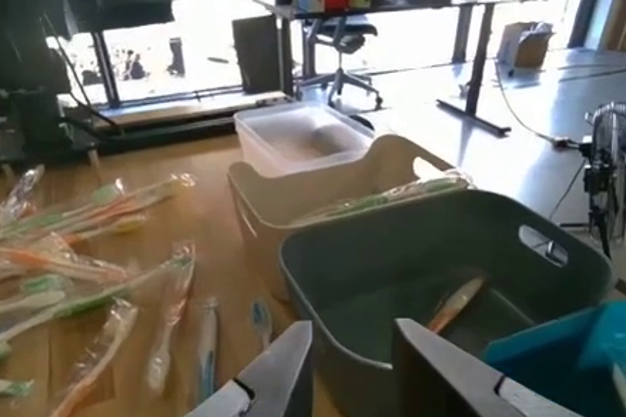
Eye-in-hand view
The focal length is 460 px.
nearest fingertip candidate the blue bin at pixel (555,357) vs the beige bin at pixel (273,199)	the blue bin
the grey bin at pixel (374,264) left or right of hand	right
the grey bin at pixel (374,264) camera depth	38.2 cm
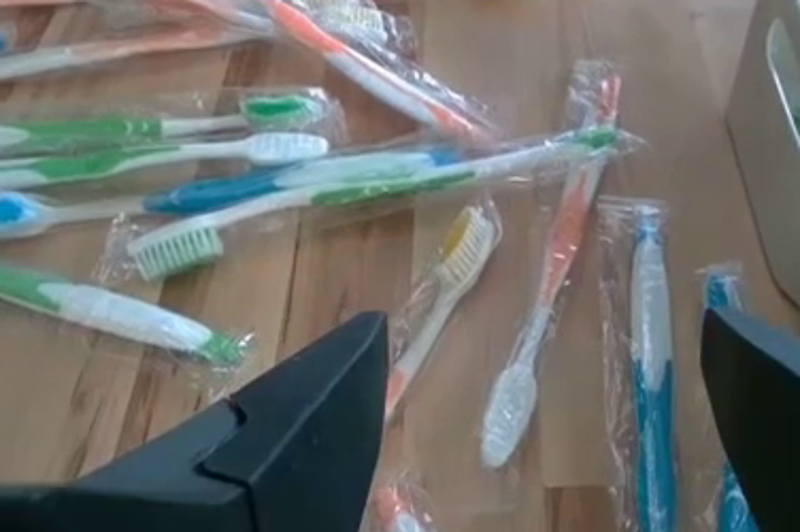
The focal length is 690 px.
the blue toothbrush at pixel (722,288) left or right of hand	right
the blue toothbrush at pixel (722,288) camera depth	24.4 cm
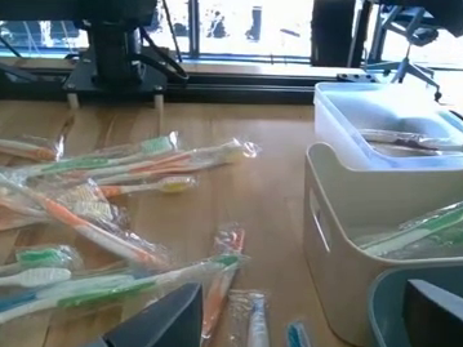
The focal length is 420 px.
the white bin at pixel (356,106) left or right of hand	right
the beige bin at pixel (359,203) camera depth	35.1 cm
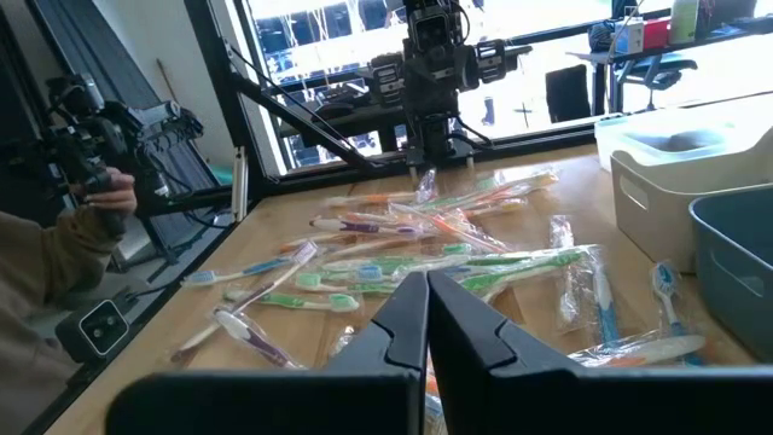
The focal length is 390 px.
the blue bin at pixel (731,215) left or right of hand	right
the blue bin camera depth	30.4 cm
